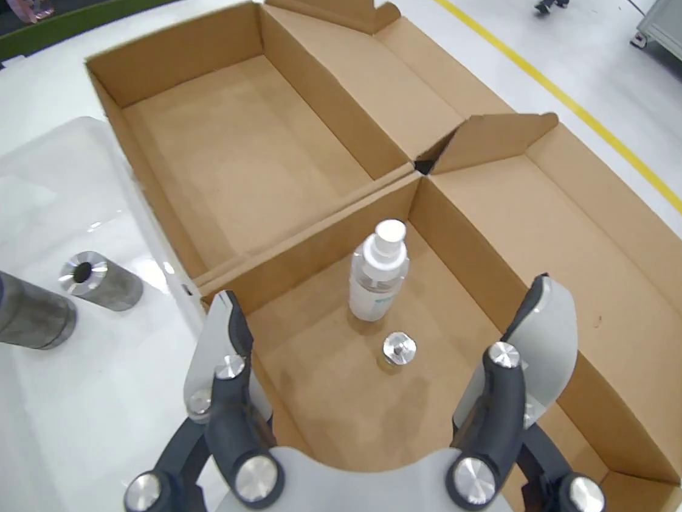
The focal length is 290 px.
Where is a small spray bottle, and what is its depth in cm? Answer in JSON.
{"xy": [378, 276], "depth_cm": 18.0}
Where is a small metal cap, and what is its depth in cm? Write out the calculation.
Pixel: (398, 351)
Edge pixels: (382, 348), (416, 348)
Size in pixels = 416 - 382 = 34 px
Actual size ≈ 3.0 cm
Distance from the camera = focal length · actual size / size in pixels = 290 · 3.0 / 34 = 25.6 cm
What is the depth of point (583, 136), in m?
1.293
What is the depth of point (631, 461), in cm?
21.7
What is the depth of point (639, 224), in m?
0.326
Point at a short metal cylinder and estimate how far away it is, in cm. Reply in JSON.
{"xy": [99, 279], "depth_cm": 22.0}
